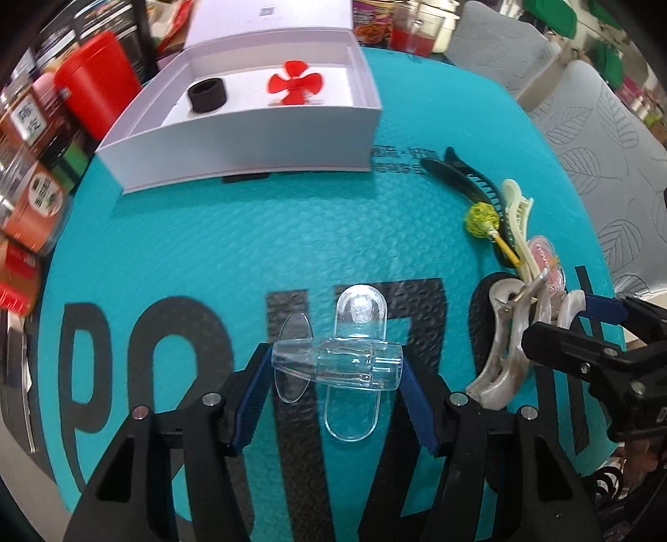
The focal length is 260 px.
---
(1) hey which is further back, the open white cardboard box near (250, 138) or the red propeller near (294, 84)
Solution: red propeller
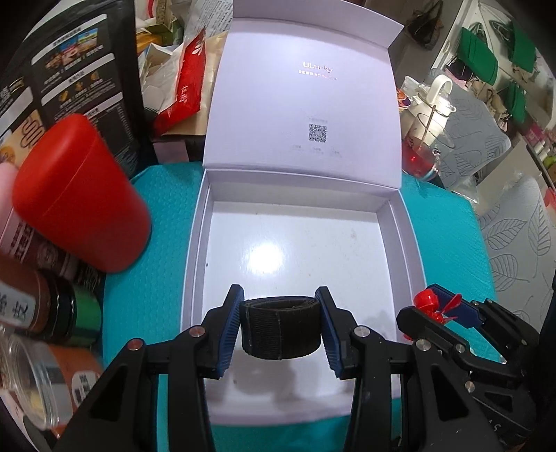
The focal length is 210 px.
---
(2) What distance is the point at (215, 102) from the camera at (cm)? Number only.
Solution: 17.9
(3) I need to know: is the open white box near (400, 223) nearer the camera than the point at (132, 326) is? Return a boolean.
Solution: false
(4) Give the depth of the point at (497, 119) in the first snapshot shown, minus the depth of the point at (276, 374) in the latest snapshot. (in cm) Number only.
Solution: 6.5
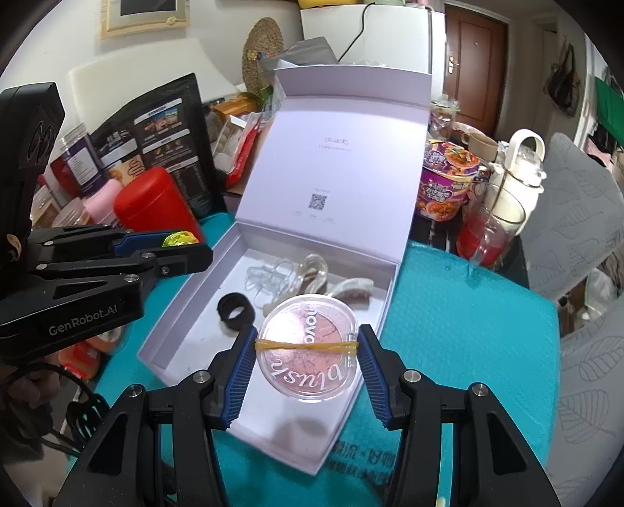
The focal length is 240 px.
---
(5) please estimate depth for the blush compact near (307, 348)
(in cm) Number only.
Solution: 10.8
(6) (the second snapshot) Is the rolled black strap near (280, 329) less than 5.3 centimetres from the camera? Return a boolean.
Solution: false
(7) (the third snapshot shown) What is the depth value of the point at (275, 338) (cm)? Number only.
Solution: 11.1
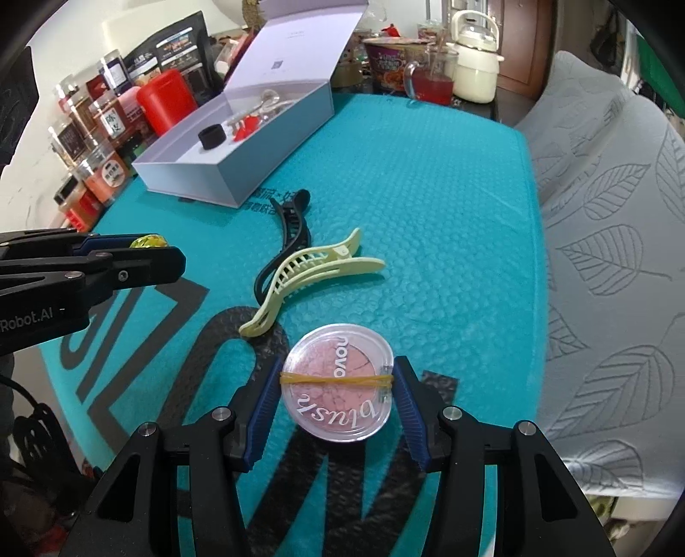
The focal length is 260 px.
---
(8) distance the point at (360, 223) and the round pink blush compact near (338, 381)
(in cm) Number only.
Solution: 14.4
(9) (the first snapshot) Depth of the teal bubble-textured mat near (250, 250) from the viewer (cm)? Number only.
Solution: 15.3
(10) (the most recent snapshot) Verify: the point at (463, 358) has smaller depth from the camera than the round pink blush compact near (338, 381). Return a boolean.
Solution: false
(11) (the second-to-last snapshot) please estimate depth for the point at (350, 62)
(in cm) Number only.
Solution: 44.2
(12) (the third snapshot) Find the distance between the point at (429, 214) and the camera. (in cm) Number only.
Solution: 36.2
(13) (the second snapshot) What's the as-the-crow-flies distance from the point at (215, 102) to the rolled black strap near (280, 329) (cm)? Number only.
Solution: 20.8
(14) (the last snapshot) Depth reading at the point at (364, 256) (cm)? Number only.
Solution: 19.8
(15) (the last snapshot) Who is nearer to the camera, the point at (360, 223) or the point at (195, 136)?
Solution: point at (360, 223)
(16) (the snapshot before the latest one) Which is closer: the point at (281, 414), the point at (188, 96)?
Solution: point at (281, 414)
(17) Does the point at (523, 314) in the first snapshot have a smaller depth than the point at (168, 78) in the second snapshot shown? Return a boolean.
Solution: true
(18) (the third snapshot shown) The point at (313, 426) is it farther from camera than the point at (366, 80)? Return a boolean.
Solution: false
